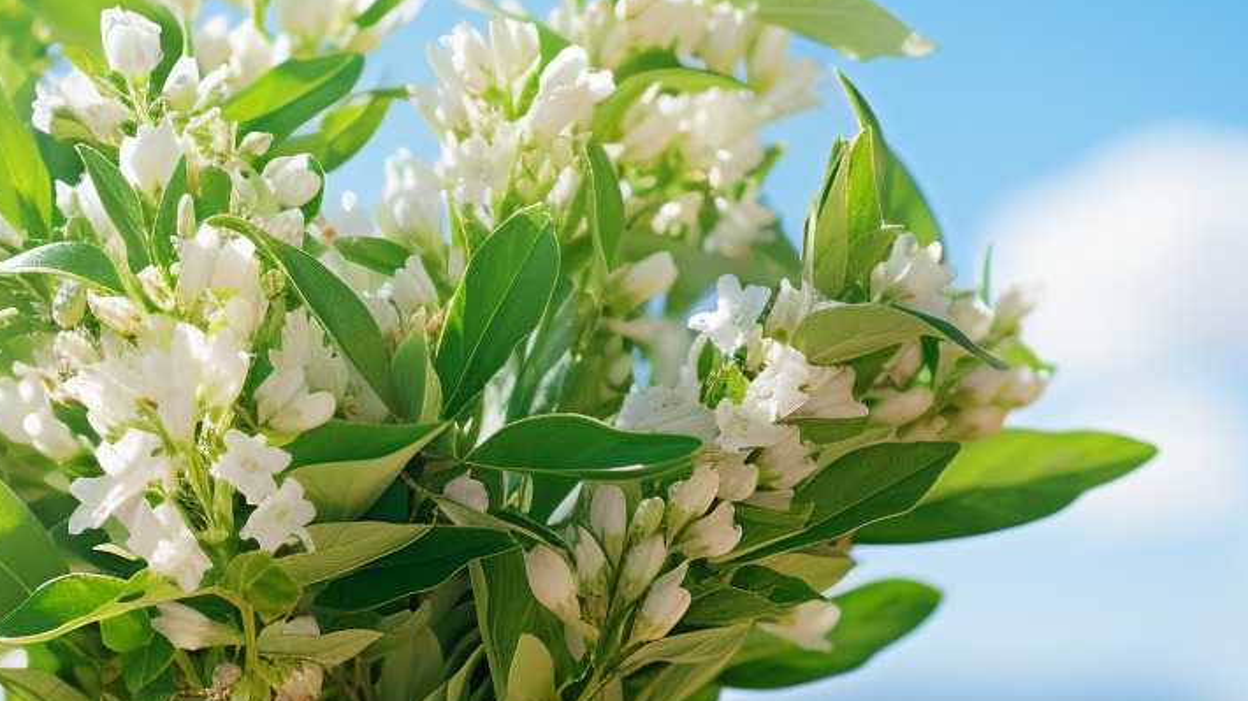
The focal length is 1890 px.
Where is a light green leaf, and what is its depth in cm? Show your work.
Pixel: (1011, 484)
Edge pixels: (856, 536), (1153, 445)
Size in pixels = sqrt((1153 - 856)^2 + (536 - 445)^2) = 311 px
Actual size: about 6.4 cm
Depth = focal length * actual size / size in pixels = 1890 * 6.4 / 311 = 38.9 cm
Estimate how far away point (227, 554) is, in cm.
30.0
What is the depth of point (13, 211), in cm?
34.4
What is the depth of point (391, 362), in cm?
31.7
